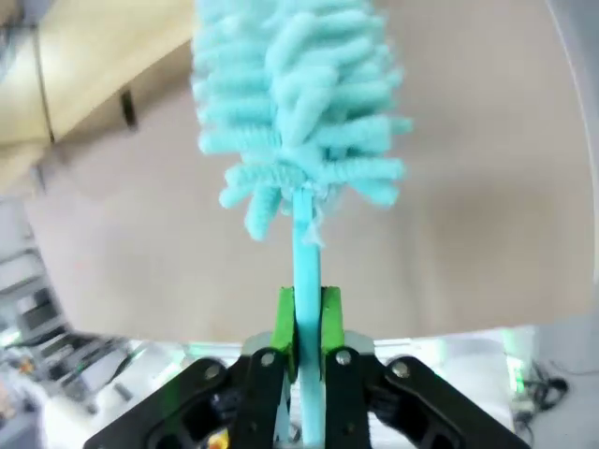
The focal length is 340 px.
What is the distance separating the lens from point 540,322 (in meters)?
0.359

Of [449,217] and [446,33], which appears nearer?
[446,33]

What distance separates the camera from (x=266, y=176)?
0.359 ft

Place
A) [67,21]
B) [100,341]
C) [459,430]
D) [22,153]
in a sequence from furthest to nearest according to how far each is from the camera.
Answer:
1. [100,341]
2. [22,153]
3. [67,21]
4. [459,430]

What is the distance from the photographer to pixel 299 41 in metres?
0.095

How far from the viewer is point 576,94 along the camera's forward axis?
266 mm

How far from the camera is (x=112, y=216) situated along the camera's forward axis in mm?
585

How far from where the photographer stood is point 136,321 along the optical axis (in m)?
0.657

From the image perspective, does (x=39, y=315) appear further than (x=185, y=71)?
Yes

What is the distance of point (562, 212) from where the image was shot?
31.4 cm

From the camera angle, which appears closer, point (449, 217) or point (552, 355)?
point (449, 217)

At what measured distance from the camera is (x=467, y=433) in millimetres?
65

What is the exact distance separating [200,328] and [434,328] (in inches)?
15.72

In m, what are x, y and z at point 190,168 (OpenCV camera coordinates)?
(-0.162, -0.093, 0.482)

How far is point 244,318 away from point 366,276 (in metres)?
0.218

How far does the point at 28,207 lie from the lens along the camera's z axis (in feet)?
2.421

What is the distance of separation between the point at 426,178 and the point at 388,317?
193 millimetres

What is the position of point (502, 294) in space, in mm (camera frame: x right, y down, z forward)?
(257, 80, 371)

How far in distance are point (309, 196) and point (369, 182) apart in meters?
0.020

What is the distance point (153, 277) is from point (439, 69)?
56.7 cm

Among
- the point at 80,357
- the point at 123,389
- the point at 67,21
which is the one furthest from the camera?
the point at 80,357

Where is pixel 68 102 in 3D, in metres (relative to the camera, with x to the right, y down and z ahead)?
(-0.284, -0.159, 0.328)

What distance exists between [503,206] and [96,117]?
66.7 centimetres
